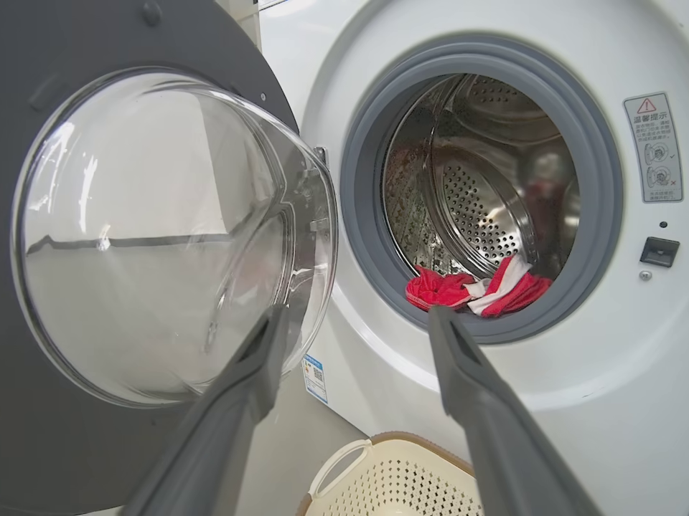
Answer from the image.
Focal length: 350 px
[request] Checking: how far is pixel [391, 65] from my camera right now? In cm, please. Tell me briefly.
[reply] Estimated at 41.4 cm.
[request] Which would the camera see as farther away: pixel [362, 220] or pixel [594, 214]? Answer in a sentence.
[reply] Pixel [362, 220] is the farther one.
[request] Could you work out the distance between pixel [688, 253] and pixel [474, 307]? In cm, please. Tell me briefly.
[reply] Looks like 23.0 cm.
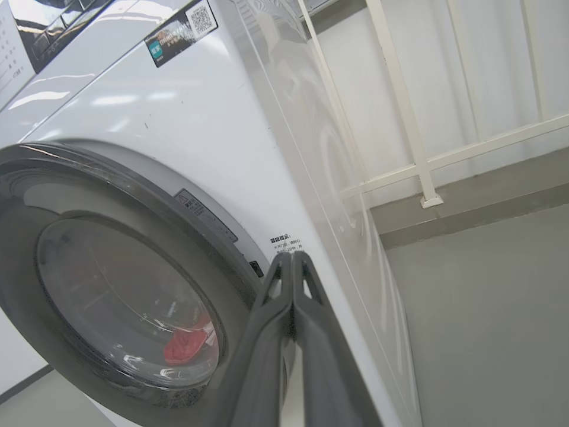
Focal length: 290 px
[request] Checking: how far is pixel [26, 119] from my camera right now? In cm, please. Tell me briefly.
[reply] Estimated at 31.8 cm.
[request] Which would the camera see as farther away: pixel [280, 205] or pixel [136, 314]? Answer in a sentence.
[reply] Pixel [136, 314] is the farther one.
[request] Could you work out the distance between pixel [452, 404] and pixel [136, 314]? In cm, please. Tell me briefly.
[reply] Looks like 63.9 cm.
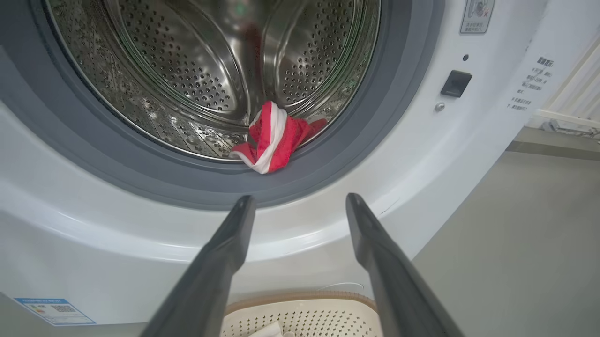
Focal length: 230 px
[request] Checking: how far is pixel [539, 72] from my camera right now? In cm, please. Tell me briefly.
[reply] Estimated at 18.8 cm.
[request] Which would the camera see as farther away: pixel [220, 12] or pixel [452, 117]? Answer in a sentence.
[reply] Pixel [220, 12] is the farther one.
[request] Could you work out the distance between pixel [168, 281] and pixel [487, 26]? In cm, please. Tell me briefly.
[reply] Looks like 43.9 cm.
